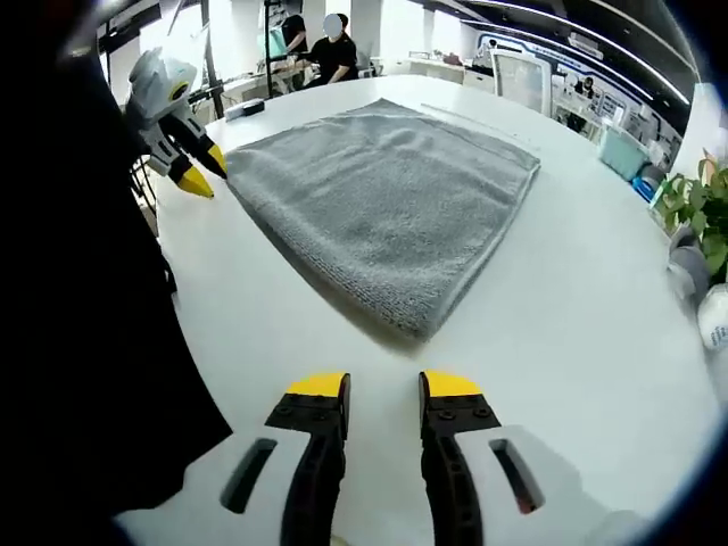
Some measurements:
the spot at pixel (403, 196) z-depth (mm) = 212
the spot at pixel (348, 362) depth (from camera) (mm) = 126
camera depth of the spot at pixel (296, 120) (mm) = 391
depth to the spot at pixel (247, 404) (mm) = 107
